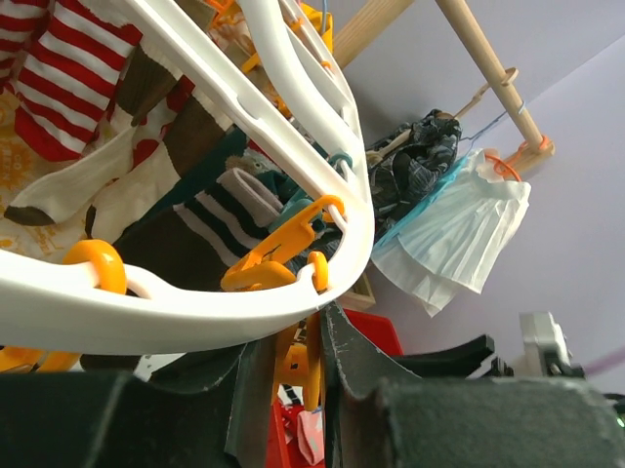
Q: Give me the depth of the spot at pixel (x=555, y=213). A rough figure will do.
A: 31 inches
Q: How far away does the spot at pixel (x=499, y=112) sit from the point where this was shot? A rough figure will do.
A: 29 inches
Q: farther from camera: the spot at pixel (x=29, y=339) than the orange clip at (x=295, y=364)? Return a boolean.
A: false
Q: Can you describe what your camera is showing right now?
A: I see a white plastic hanging rack with orange clips close up, striped socks behind it, and white face masks and a black bag hanging near a wooden pole against a pale wall.
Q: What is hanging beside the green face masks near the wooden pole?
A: The face masks are white rather than green, and a crumpled black plastic bag hangs beside them.
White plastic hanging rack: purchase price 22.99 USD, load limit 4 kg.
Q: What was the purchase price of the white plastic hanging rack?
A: 22.99 USD
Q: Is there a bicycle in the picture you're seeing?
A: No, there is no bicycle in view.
